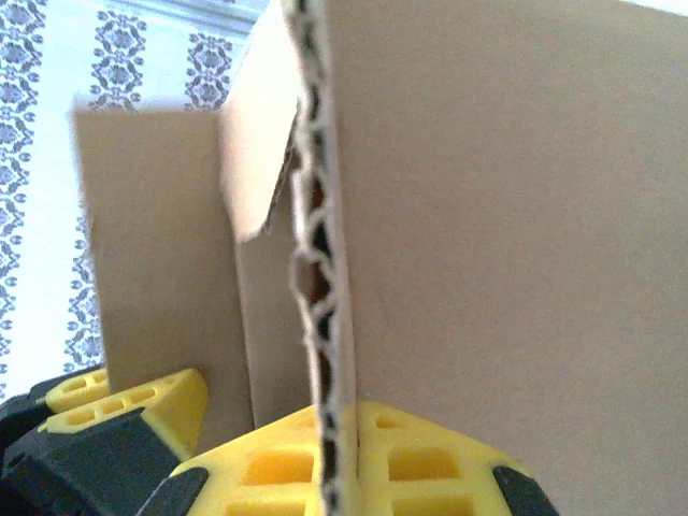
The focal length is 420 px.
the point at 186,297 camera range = 19.9 cm
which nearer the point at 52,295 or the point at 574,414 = the point at 574,414
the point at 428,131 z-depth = 13.0 cm
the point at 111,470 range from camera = 16.2 cm
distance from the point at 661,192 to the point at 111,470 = 23.5 cm
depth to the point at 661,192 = 15.7 cm
